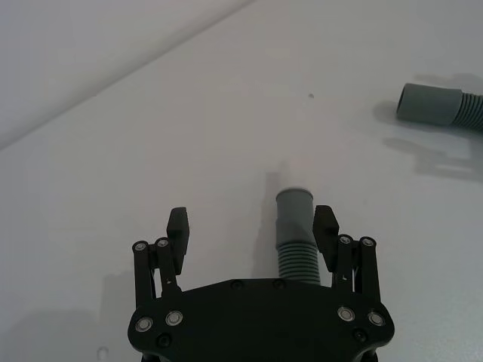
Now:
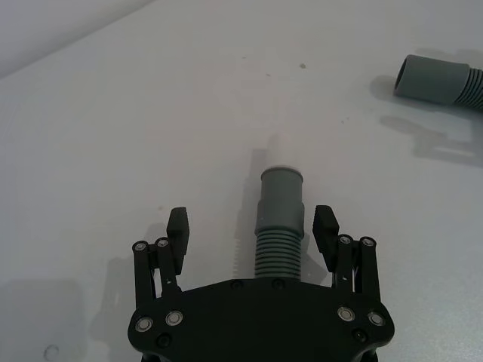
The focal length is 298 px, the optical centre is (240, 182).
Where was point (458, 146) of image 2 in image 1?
[458, 163]
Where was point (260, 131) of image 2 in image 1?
[275, 157]
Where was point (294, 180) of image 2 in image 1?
[305, 198]
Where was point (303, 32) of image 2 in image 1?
[309, 65]
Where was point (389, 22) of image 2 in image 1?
[389, 51]
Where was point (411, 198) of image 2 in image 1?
[415, 212]
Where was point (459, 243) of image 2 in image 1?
[462, 252]
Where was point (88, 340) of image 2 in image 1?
hidden
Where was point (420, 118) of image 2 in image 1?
[421, 139]
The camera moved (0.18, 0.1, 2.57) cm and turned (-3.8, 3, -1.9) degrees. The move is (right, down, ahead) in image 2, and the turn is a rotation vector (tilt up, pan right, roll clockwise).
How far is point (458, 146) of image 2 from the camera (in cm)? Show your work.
In image 1: (458, 163)
Lens distortion: small
With the camera's turn undone = (458, 163) rotated by (3.8, -3, 1.9) degrees = (437, 151)
Parallax in x = 437 − 458 = -21 px
Pixels from centre = 437 − 240 = 197 px
Depth = (focal length × move right − pixels from centre × move ahead) ÷ parallax = (298 × 0.18 − 197 × 2.57) ÷ (-21) = (53.64 − 506.29) ÷ (-21) = -452.65 ÷ (-21) = 21.6 cm
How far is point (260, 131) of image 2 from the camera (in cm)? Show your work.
In image 1: (275, 157)
Lens distortion: small
With the camera's turn undone = (275, 157) rotated by (3.8, -3, 1.9) degrees = (261, 138)
Parallax in y = 138 − 131 = 7 px, too small to triangulate
Depth ≈ 21.1 cm
